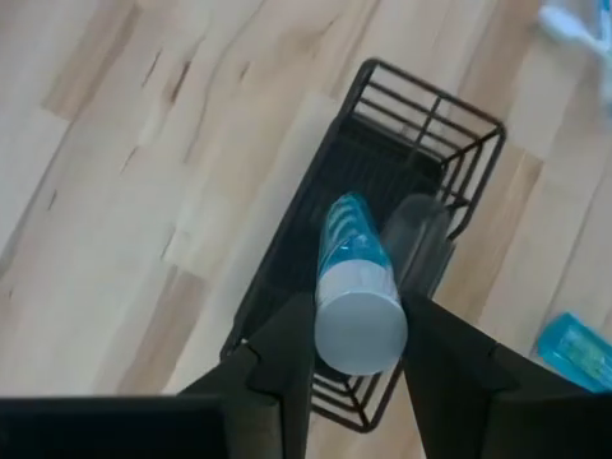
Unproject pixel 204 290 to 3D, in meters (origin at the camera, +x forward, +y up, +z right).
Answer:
(0.274, -0.040, -0.066)

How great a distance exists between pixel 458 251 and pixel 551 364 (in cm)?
9.9

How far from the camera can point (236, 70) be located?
0.284 m

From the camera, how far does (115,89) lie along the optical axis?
0.916 feet

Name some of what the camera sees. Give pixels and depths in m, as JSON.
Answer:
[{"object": "white cap", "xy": [360, 324], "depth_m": 0.092}]

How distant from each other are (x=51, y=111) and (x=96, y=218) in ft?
0.252

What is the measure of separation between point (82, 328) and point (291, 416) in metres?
0.251

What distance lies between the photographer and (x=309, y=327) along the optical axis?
0.084 metres

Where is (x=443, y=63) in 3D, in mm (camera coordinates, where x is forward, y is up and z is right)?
(291, 119, 98)

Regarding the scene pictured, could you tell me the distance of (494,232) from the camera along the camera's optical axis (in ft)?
0.936

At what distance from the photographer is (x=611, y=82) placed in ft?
0.954

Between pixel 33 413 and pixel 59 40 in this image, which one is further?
pixel 59 40

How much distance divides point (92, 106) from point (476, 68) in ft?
0.873

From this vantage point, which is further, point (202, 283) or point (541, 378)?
point (202, 283)

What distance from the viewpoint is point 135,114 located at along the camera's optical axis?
0.279 metres

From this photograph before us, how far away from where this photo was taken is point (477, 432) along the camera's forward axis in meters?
0.061

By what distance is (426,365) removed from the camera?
8.0 centimetres

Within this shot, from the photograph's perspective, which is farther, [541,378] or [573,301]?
[573,301]
